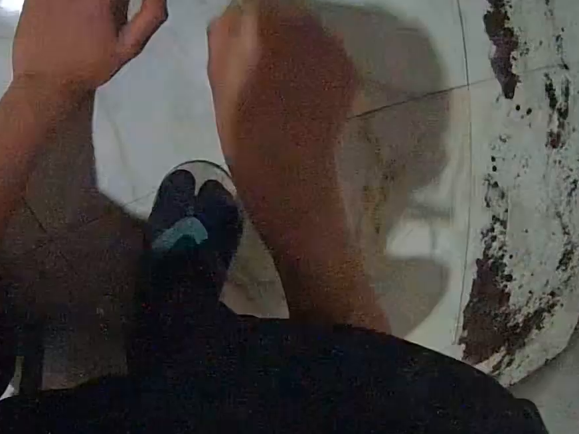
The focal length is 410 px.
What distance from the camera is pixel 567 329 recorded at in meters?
0.886

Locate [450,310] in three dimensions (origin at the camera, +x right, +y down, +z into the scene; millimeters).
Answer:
(283, 149, 654)

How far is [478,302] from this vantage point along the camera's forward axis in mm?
668

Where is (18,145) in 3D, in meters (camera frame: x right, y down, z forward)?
(-0.231, -0.073, 0.296)

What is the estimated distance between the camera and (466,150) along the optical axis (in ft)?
1.601

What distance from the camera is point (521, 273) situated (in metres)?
0.672

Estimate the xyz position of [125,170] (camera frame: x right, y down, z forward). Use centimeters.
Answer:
(-15.5, -4.8, 36.8)

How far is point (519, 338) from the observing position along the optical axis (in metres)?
0.805

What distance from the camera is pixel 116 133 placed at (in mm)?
351

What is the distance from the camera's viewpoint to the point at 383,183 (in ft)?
1.535

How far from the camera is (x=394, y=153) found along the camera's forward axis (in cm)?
45.1

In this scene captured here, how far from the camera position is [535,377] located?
0.930 meters
